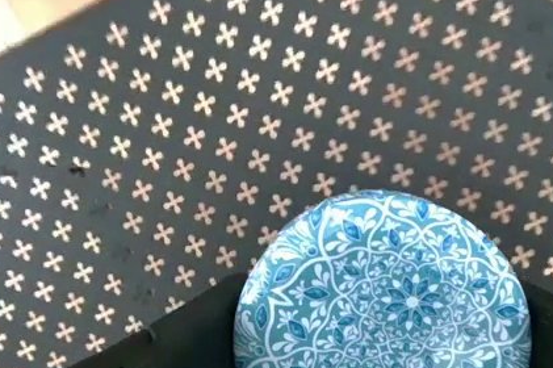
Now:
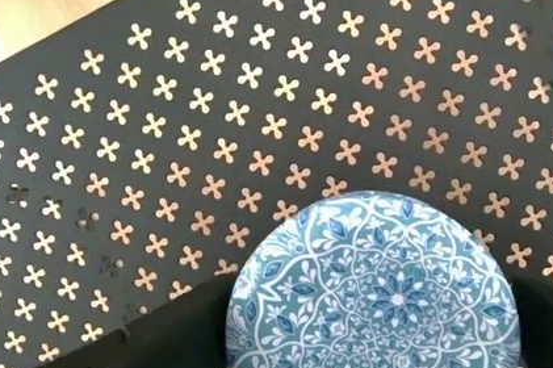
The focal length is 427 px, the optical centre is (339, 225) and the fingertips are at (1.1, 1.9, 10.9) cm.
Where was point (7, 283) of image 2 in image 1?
[28, 267]
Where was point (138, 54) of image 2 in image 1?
[149, 63]
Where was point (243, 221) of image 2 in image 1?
[242, 212]
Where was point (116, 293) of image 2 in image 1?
[127, 277]
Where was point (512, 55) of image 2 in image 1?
[516, 77]
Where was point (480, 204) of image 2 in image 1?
[487, 210]
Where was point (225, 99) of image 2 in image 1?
[226, 102]
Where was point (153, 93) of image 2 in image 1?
[162, 97]
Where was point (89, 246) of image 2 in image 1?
[103, 234]
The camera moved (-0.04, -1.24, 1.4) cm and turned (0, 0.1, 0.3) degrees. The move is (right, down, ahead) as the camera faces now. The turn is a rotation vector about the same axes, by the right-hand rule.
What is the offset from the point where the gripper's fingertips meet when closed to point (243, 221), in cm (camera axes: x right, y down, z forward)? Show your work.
Match in image 1: (242, 212)
Lens distortion: small
Without the rotation = (242, 212) rotated by (0, -0.1, -0.3) degrees = (241, 213)
Shift in y = 213 − 221 = -8 px, too small to triangulate
Depth ≈ 12.6 cm
Right of the camera = (x − centre x) × depth ÷ focal length = (243 − 339) × 12.6 ÷ 427 = -2.8 cm
Down from the camera = (y − centre y) × depth ÷ focal length = (221 − 225) × 12.6 ÷ 427 = -0.1 cm
Offset = (right, down, depth) − fingertips = (-2.8, -0.1, 12.6) − (1.1, 1.9, 10.9) = (-3.9, -2.0, 1.7) cm
Between the fingers? no
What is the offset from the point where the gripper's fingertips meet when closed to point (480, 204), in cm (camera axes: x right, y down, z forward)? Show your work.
Match in image 1: (487, 210)
Lens distortion: small
Without the rotation = (487, 210) rotated by (0, -0.1, -0.3) degrees = (486, 209)
Shift in x = 486 − 480 = 6 px, too small to triangulate
Depth ≈ 12.2 cm
Right of the camera = (x − centre x) × depth ÷ focal length = (480 − 339) × 12.2 ÷ 427 = 4.0 cm
Down from the camera = (y − centre y) × depth ÷ focal length = (204 − 225) × 12.2 ÷ 427 = -0.6 cm
Offset = (right, down, depth) − fingertips = (4.0, -0.6, 12.2) − (1.1, 1.9, 10.9) = (2.9, -2.5, 1.3) cm
Between the fingers? no
